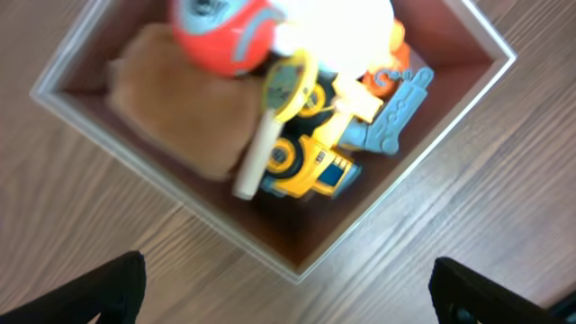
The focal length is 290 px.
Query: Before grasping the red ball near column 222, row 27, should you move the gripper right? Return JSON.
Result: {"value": false}
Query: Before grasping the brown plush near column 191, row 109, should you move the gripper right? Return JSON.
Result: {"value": false}
